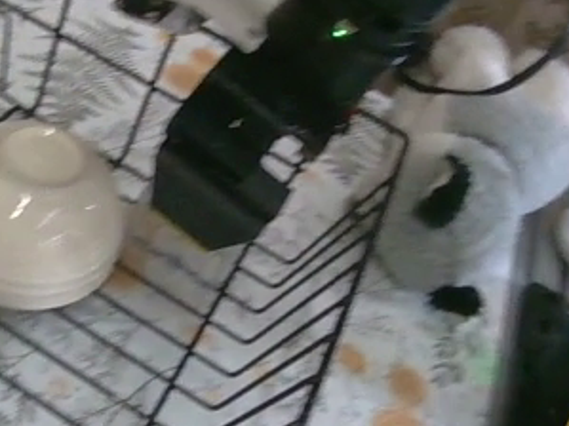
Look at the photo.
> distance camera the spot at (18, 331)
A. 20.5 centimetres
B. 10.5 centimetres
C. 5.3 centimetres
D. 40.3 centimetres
D
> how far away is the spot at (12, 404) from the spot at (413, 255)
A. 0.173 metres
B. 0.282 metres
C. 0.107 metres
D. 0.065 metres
B
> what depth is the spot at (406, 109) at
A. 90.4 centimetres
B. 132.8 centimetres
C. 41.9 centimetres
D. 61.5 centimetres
D
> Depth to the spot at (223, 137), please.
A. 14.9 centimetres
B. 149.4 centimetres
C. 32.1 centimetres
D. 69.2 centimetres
C
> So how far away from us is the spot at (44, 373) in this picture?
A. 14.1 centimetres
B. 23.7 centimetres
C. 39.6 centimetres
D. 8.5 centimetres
C
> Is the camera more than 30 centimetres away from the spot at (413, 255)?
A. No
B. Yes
B
